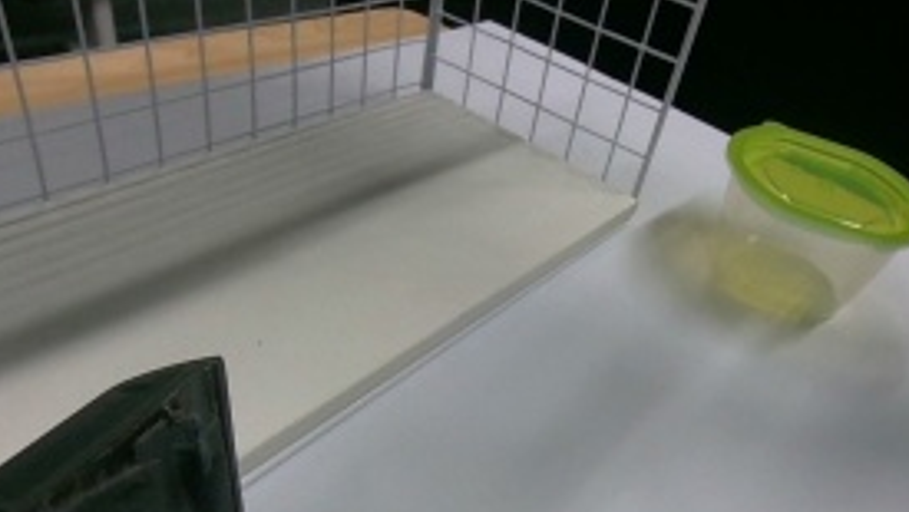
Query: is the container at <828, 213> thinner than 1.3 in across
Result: Nope.
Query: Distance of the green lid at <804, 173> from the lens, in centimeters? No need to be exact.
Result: 36 cm.
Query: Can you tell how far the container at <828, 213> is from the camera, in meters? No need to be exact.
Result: 0.32 m.
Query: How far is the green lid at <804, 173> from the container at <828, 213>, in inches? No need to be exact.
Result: 2 in.
